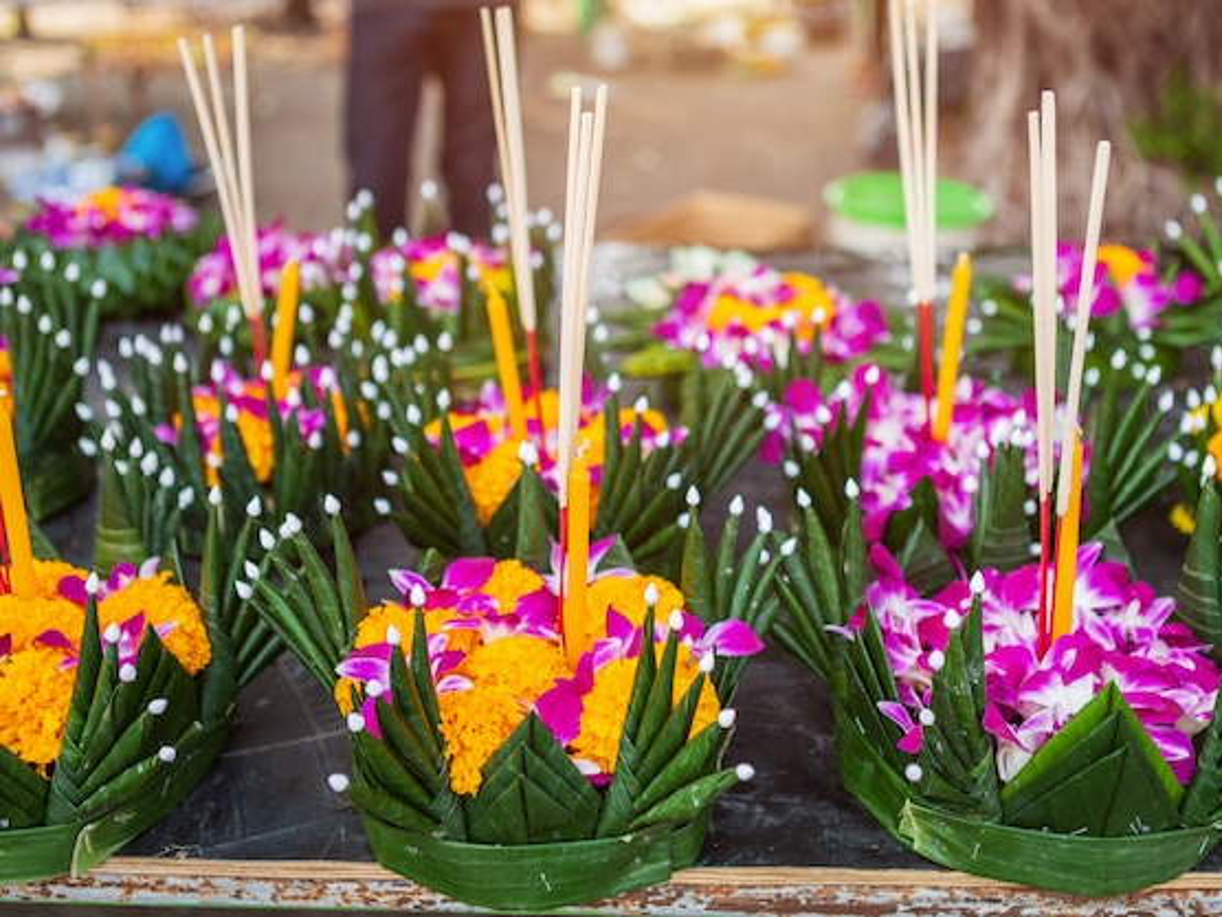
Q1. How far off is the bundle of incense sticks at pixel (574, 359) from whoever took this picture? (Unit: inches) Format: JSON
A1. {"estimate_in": 40.9}

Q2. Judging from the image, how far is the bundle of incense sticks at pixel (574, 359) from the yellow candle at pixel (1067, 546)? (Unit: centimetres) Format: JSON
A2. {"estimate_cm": 24.4}

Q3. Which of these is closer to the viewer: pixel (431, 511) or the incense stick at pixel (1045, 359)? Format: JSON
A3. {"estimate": "incense stick at pixel (1045, 359)"}

